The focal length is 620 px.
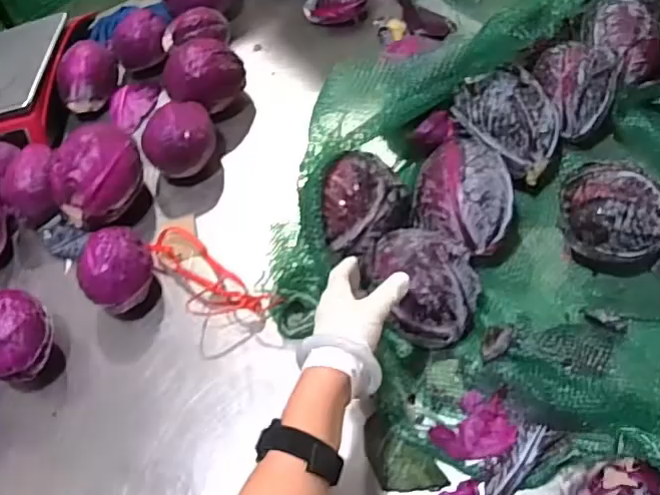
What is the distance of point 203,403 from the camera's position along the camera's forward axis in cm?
65.7

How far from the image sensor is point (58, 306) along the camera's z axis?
29.93 inches

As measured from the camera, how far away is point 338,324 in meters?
0.501

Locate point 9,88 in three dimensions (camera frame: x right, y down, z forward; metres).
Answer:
(-0.510, -0.253, 0.860)

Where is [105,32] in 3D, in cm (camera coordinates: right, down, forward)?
(-40.8, -38.8, 101.3)

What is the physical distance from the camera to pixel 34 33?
3.038 feet

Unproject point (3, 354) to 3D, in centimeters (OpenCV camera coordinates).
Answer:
(-38.1, 12.0, 63.6)

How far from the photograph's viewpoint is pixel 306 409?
0.445m

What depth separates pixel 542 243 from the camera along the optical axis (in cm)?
70.0

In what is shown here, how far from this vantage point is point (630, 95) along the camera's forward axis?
0.754m

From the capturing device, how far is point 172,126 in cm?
76.4

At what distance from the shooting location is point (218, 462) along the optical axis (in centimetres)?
61.9
